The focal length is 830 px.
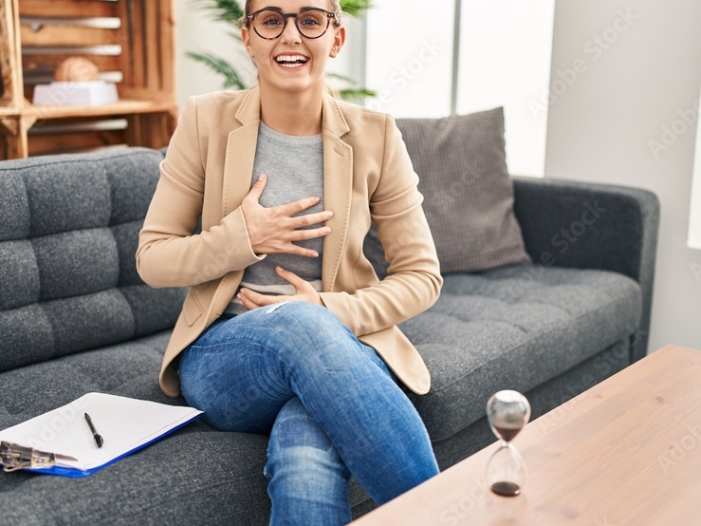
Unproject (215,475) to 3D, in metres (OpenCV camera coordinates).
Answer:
(-0.22, 0.34, 1.34)

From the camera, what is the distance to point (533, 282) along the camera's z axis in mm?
2386

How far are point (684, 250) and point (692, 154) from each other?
0.29 m

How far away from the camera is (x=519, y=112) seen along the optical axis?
3.18m

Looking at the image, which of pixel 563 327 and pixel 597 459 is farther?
pixel 563 327

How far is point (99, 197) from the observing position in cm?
191

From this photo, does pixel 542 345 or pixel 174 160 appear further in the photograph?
pixel 542 345

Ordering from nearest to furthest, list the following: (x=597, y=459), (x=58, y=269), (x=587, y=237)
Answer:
(x=597, y=459) → (x=58, y=269) → (x=587, y=237)

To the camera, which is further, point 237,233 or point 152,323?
point 152,323

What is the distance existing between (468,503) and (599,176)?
6.03ft

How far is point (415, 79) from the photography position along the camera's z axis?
3.42 metres

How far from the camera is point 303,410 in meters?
1.34

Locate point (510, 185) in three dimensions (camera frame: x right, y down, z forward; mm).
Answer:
(493, -238, 2570)

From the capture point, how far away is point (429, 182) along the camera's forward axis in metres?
2.46

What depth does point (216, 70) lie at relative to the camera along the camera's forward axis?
2940mm

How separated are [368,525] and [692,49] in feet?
6.50

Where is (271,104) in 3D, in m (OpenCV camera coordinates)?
(-0.16, -0.31, 1.63)

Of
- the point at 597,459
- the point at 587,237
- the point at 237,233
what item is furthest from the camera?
the point at 587,237

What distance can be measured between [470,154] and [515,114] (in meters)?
0.78

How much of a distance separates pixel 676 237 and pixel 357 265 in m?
1.34

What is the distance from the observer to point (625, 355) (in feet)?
8.00

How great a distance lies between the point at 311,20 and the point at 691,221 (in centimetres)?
154

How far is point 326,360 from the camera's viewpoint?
4.24ft
